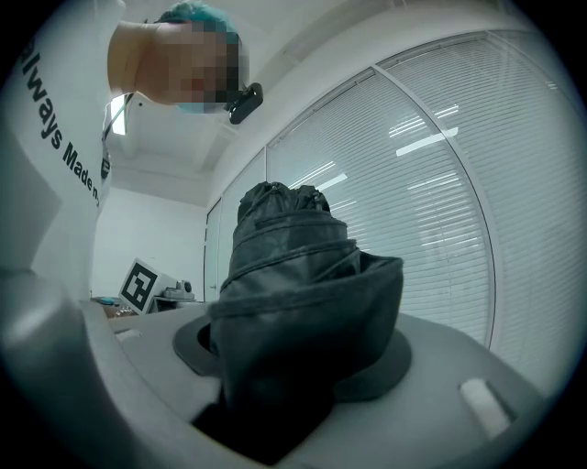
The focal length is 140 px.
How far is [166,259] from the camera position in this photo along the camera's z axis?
2.32m

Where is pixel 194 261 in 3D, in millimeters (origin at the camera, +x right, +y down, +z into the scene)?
(-2260, 665, 2745)

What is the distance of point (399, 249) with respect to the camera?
58.8 centimetres

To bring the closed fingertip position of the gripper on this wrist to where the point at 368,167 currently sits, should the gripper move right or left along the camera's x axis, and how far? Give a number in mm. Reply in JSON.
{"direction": "right", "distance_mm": 458}

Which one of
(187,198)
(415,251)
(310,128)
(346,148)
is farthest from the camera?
(187,198)

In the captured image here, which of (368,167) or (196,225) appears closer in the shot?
(368,167)

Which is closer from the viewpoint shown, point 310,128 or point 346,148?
point 346,148

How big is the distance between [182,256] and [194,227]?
727 mm

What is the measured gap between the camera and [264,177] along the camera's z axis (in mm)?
1385

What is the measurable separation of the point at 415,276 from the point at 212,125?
141.51 inches

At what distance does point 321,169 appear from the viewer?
3.230 feet

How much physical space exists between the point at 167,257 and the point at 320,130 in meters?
3.53

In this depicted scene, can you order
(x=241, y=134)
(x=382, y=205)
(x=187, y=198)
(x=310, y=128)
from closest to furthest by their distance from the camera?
(x=382, y=205) → (x=310, y=128) → (x=241, y=134) → (x=187, y=198)

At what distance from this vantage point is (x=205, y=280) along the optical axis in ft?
8.49

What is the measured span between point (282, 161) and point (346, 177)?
2.450ft

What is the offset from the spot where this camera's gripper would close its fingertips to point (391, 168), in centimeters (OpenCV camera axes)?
(54.9, -41.3, 53.3)

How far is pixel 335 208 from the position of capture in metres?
0.88

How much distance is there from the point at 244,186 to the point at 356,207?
4.678 feet

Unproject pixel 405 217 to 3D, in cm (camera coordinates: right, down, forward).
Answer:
(55.7, -7.5, 57.9)

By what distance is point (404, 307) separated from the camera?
52.7cm

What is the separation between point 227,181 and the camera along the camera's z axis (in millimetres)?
2194

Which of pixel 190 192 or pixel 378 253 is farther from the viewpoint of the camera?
pixel 190 192

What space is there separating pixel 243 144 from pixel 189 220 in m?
2.20

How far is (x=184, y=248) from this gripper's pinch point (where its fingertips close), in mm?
3554

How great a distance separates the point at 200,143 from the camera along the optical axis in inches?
96.50

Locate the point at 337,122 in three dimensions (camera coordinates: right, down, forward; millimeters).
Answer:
(353, -884, 910)

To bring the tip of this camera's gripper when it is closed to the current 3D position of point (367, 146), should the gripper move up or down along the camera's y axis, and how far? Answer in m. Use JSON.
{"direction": "up", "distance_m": 0.608}
